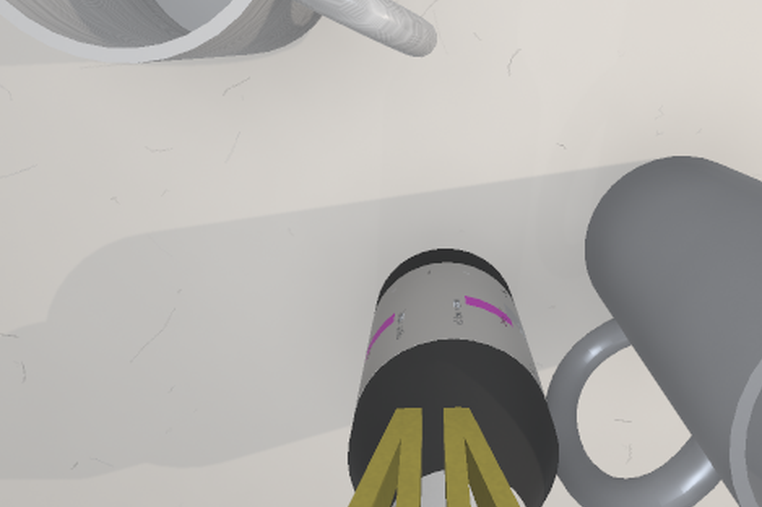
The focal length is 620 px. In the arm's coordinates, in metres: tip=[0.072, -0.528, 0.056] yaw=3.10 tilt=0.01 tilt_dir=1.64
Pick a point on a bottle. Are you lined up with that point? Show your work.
Bottle: pixel (454, 361)
Where the gripper would land: (430, 196)
Error right in the picture ≈ 0.005 m
Error up in the picture ≈ -0.019 m
Picture right, in the arm's axes = (cos(yaw), sin(yaw)) = (cos(3.10), sin(3.10)) = (-0.999, 0.042)
Picture up, in the arm's axes = (-sin(yaw), cos(yaw)) = (-0.042, -0.999)
Move = error right × picture right + error up × picture up = 0.005 × (-0.999, 0.042) + (-0.019) × (-0.042, -0.999) = (-0.004, 0.019) m
Goal = tip + move = (0.072, -0.528) + (-0.004, 0.019) = (0.068, -0.509) m
Distance to move = √((-0.004)² + 0.019²) = 0.019 m
Lined up (within 0.02 m)? 0.019 < 0.02, so yes
